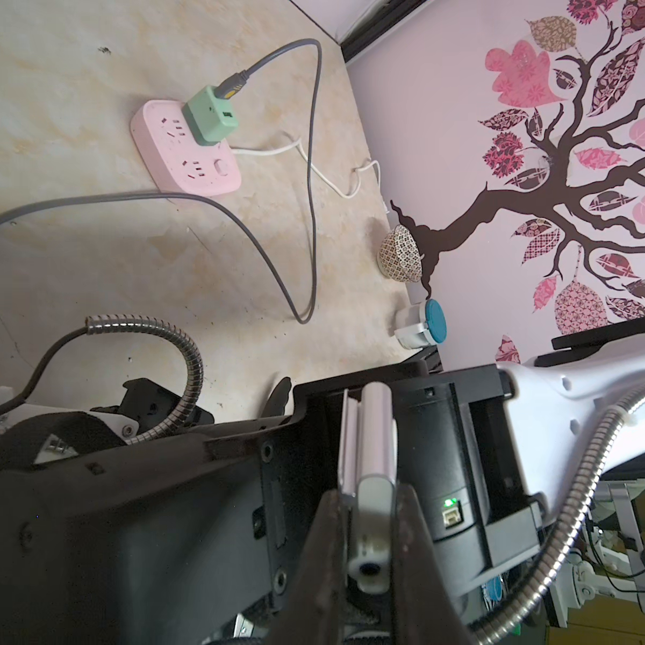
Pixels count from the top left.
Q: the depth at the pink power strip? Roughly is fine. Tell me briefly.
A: Estimated at 369 millimeters.
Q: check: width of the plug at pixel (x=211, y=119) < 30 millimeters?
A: No.
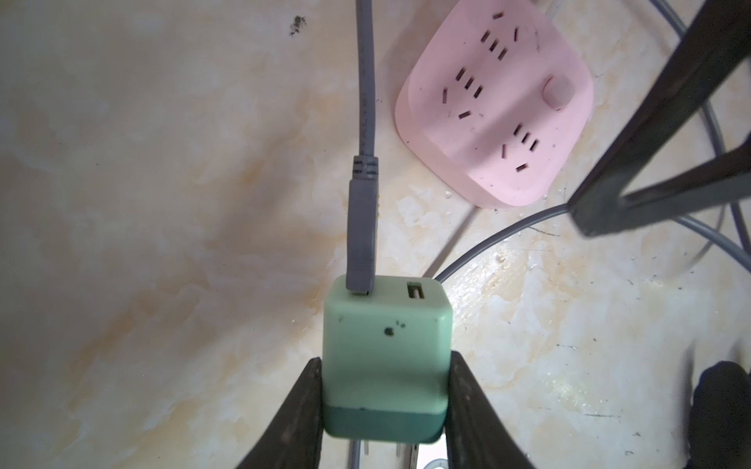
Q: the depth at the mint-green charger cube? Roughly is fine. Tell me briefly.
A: Estimated at 78 millimeters.
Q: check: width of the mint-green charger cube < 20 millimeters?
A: No.
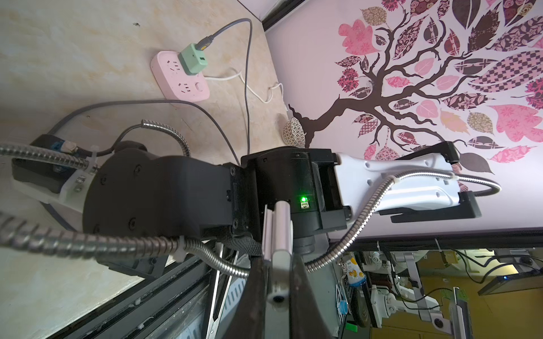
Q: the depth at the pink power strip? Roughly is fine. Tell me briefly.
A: Estimated at 363 millimeters.
